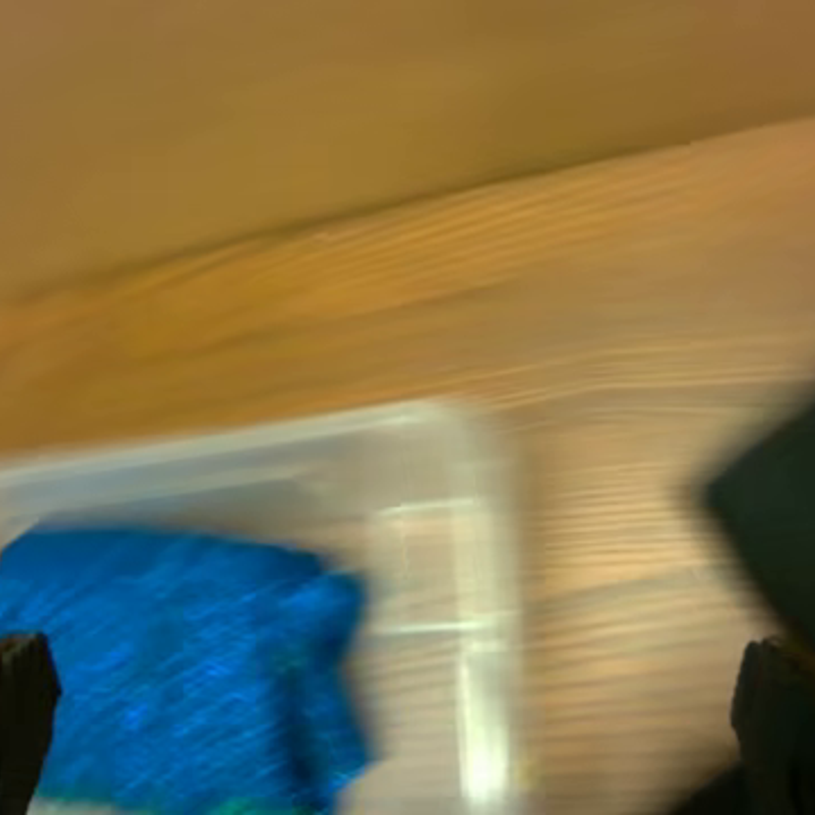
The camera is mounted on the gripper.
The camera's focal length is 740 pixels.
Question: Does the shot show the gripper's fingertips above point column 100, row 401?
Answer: No.

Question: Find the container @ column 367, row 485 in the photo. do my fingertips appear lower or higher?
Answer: In the photo, the fingertips appear lower than the container @ column 367, row 485.

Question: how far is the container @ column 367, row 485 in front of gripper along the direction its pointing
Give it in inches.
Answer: Measured along the approach axis, the fingertips are short of the container @ column 367, row 485 by 12.4 inches.

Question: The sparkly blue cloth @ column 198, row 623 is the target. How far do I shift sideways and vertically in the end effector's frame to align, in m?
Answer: To line the gripper up with the sparkly blue cloth @ column 198, row 623 in its own frame, it should move 0.106 meters left and 0.198 meters down.

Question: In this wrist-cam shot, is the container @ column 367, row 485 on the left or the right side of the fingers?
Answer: In this image, the container @ column 367, row 485 sits on the gripper's left.

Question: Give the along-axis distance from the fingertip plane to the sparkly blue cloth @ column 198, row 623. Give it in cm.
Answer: Moving straight along its axis, the tool tip reaches the level of the sparkly blue cloth @ column 198, row 623 after 23.5 centimeters.

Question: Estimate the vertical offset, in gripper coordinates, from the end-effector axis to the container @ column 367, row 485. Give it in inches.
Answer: The up/down offset of the container @ column 367, row 485 from the tool axis, in the gripper's own frame, is 6.3 inches down.

